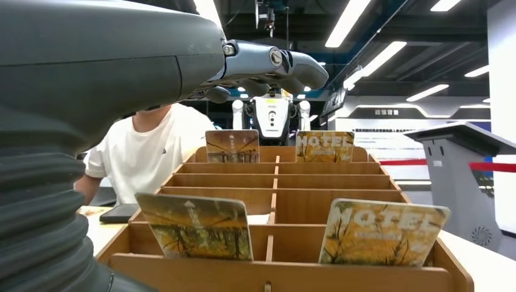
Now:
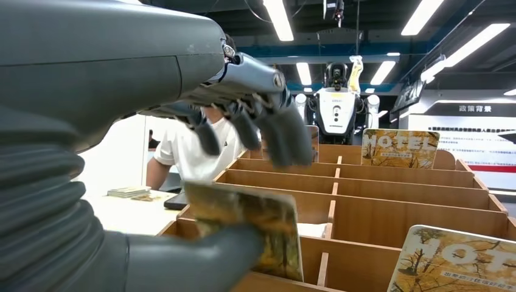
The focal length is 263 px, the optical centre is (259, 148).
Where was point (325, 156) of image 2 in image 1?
[265, 156]
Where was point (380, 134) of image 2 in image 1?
[309, 135]
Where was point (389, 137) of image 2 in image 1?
[316, 137]
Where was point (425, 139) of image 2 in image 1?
[344, 137]
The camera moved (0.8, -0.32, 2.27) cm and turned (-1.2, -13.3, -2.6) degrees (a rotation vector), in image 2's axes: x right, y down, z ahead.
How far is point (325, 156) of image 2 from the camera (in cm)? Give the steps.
In image 1: (265, 156)
Lens distortion: small
Without the rotation = (265, 156) rotated by (1.2, 13.3, 2.6) degrees = (327, 152)
Parallax in y = 152 - 156 = -4 px, too small to triangulate
Depth by eye ≈ 27.2 cm
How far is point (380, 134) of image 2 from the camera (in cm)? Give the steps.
In image 1: (309, 135)
Lens distortion: small
Without the rotation = (309, 135) rotated by (1.2, 13.3, 2.6) degrees = (377, 132)
Parallax in x = 377 - 380 = -3 px, too small to triangulate
Depth by eye ≈ 22.2 cm
